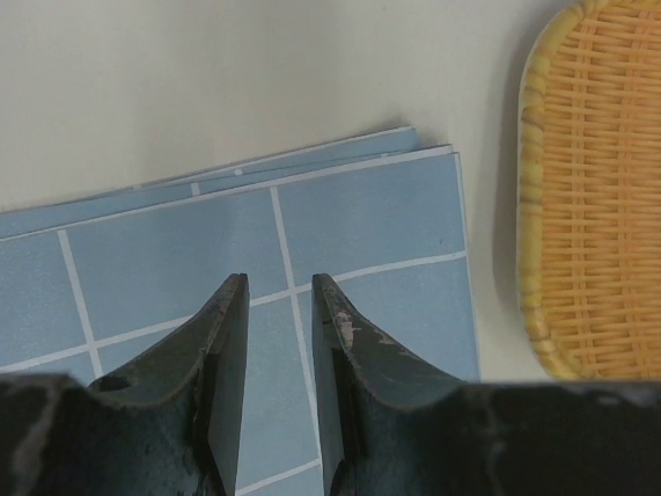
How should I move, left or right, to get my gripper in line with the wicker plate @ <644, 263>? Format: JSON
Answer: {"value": "right"}
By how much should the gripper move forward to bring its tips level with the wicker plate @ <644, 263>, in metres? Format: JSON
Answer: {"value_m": 0.060}
